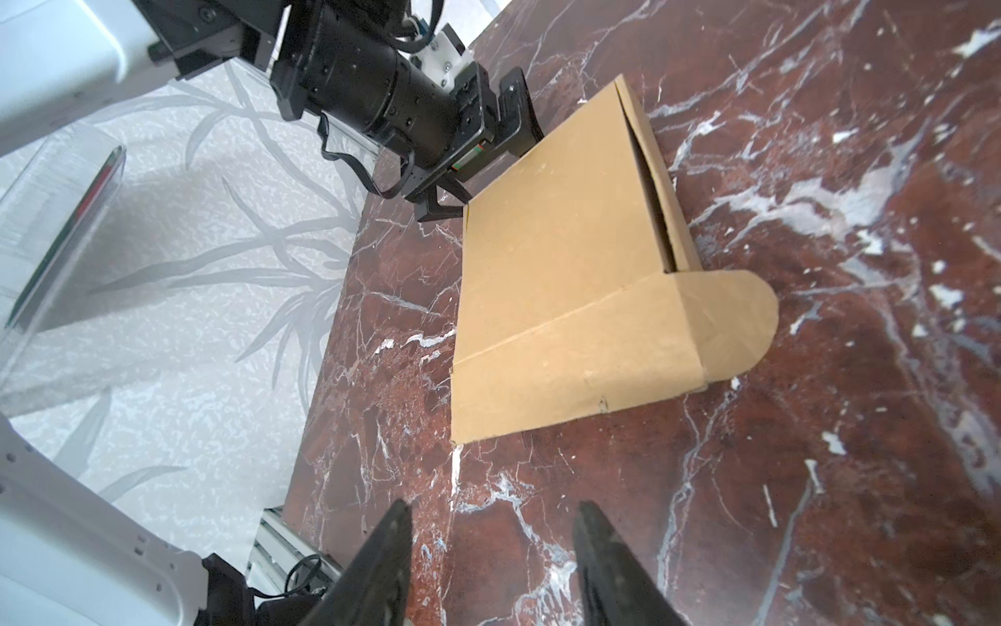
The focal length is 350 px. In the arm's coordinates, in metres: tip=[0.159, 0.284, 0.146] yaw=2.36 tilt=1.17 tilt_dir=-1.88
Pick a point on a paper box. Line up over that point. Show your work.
Paper box: at (568, 271)
Spot straight below the gripper: (682, 516)
Offset right in the picture: about -0.012 m
Offset up in the picture: about 0.118 m
Picture right, in the arm's axes = (cos(yaw), sin(yaw)) = (cos(2.36), sin(2.36)) = (-0.710, 0.704)
Picture up, in the arm's axes = (-sin(yaw), cos(yaw)) = (-0.704, -0.710)
Move = offset right * picture right + offset up * picture up = -0.012 * (-0.710, 0.704) + 0.118 * (-0.704, -0.710) = (-0.075, -0.092) m
Goal = tip + move = (0.159, 0.284) + (-0.075, -0.092) = (0.084, 0.192) m
Length of the move = sqrt((-0.075)^2 + (-0.092)^2) = 0.119 m
Lined up before the move (within 0.02 m)? 0.119 >= 0.02, so no
